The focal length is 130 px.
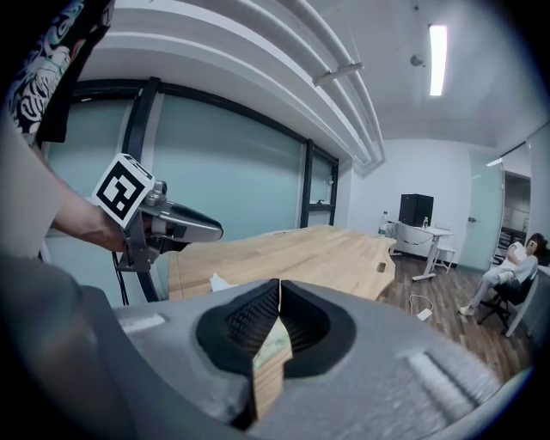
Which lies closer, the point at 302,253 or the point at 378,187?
the point at 302,253

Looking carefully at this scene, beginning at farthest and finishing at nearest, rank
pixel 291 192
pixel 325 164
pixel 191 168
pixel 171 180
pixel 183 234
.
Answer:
pixel 325 164 → pixel 291 192 → pixel 191 168 → pixel 171 180 → pixel 183 234

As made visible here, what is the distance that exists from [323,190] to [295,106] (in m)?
1.466

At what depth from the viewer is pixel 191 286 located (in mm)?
317

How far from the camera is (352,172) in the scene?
2.054m

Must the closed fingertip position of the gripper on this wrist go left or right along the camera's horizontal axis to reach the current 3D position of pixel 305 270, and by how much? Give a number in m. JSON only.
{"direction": "right", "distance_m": 0.115}

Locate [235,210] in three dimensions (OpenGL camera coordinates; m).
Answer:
(-0.373, 0.054, -1.136)

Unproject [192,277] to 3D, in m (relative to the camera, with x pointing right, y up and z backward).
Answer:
(-0.281, -0.202, -0.361)

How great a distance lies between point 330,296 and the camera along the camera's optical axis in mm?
74

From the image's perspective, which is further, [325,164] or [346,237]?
[325,164]

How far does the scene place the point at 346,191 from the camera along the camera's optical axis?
2.147 meters

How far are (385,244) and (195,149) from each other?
1569 mm

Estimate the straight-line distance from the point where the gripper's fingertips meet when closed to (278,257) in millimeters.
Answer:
486

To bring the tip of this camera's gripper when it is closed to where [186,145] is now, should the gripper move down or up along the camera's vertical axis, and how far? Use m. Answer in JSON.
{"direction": "up", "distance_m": 0.569}

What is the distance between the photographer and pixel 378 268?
0.458m

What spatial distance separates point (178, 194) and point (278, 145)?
1.092 m

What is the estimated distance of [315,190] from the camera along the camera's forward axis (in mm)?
1968

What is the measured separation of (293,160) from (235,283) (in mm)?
1506

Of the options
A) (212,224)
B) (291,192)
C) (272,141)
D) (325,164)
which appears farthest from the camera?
(325,164)

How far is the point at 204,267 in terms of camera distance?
43.0 centimetres

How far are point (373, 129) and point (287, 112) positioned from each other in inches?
50.87

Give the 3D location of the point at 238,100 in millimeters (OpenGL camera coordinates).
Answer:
(-319, 953, -833)

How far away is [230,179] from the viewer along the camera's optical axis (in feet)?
3.467

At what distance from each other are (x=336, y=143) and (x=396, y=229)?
210.0 cm

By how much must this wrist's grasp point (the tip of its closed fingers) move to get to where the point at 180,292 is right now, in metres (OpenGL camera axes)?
(-0.263, -0.161, -0.176)

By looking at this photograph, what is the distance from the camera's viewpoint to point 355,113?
1.126 metres
